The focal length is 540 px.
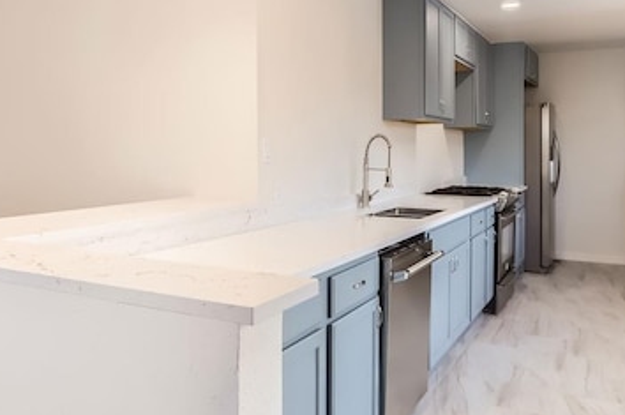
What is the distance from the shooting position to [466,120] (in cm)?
461

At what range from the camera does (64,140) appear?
306 centimetres

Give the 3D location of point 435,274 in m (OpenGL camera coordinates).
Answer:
(0.65, -0.34, -2.86)

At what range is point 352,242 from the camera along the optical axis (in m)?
2.15

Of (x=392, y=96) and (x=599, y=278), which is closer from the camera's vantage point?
(x=392, y=96)

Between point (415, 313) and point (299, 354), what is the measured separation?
0.94 m

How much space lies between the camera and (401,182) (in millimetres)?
3943

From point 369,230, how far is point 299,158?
0.59 metres

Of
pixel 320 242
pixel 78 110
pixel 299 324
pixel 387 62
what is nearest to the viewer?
pixel 299 324

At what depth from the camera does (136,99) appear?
2.79 meters

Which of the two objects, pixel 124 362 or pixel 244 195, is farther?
pixel 244 195

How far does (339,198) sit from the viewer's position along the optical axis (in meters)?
3.19

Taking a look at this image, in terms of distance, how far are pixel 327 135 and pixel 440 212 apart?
2.57 ft

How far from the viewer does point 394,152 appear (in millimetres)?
3830

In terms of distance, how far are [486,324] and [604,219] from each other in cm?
274

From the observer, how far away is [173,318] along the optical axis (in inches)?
38.9

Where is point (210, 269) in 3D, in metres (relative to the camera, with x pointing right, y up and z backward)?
(-0.20, -0.12, -1.10)

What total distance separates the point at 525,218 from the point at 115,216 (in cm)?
415

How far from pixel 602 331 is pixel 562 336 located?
331 mm

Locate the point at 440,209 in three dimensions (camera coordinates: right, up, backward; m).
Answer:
(0.81, 0.00, -3.38)

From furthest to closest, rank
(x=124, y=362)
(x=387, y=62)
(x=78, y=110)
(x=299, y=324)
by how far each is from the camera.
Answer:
1. (x=387, y=62)
2. (x=78, y=110)
3. (x=299, y=324)
4. (x=124, y=362)

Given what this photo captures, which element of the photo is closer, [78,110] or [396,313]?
[396,313]

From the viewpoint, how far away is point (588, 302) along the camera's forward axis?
432 cm
